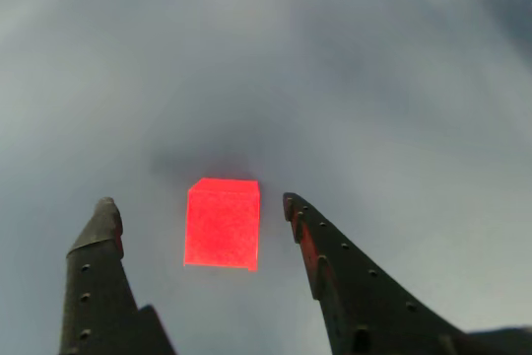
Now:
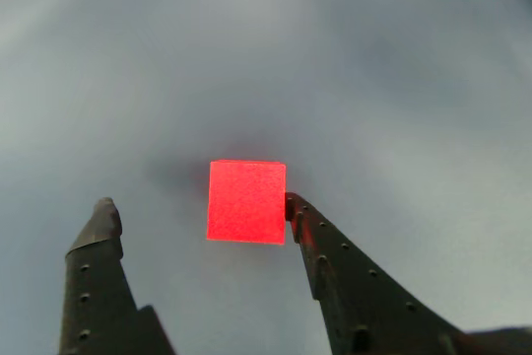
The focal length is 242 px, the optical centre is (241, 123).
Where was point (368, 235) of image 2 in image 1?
[474, 104]
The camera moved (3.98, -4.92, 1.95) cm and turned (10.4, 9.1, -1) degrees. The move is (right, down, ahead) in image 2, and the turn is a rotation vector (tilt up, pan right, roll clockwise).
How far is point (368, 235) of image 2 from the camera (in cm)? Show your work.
In image 1: (474, 104)
Lens distortion: small
Corrected for the turn = (474, 104) rotated by (-10.4, -9.1, 1) degrees = (410, 151)
Disparity in y = 151 - 235 = -84 px
Pixels from centre = 151 - 123 = 28 px
Depth = (focal length × move down - pixels from centre × move ahead) / disparity = (242 × (-4.92) - 28 × 1.95) / (-84) = (-1190.64 - 54.6) / (-84) = -1245.24 / (-84) = 14.8 cm
